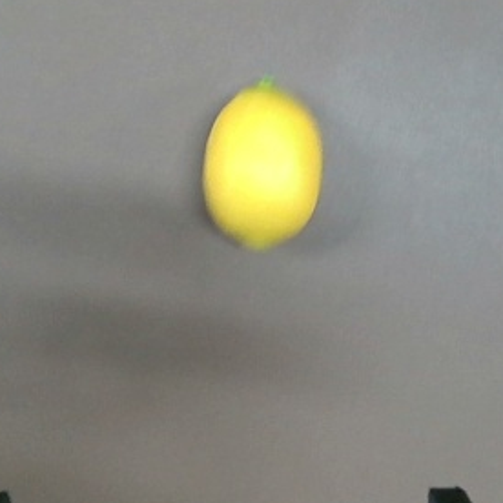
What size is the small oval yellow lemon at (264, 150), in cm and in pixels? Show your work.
Actual size ≈ 8.5 cm
Endpoints: (252, 248), (273, 86)
Size in pixels = √((273 − 252)² + (248 − 86)²) = 163 px
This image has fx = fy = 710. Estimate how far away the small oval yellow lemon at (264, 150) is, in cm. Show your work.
Distance from the camera = focal length × actual size ÷ size in pixels = 710 × 8.5 ÷ 163 = 37.0 cm
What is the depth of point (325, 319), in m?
0.405
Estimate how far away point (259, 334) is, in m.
0.407
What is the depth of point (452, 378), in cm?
40.5
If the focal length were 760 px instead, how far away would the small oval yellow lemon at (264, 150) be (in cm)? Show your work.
Distance from the camera = focal length × actual size ÷ size in pixels = 760 × 8.5 ÷ 163 = 39.6 cm
